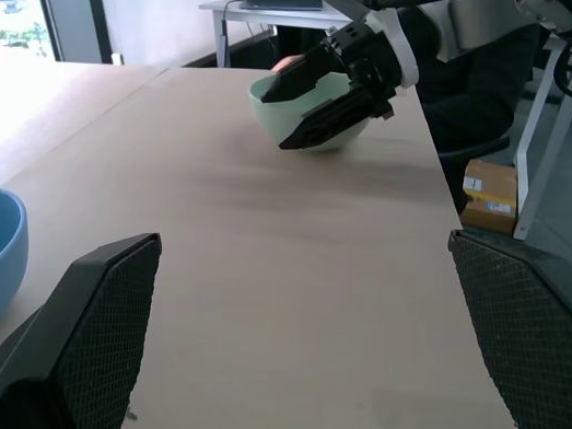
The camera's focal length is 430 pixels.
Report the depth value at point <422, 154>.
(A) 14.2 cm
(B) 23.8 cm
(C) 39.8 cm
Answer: C
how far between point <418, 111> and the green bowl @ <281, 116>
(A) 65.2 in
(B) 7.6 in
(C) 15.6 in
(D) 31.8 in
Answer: B
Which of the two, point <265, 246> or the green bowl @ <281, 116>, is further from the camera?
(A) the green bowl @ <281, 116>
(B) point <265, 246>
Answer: A
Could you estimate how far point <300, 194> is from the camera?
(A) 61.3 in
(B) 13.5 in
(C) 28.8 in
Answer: B
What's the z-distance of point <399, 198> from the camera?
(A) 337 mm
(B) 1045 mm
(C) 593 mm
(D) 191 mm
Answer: A
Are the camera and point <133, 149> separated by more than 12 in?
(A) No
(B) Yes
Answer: B
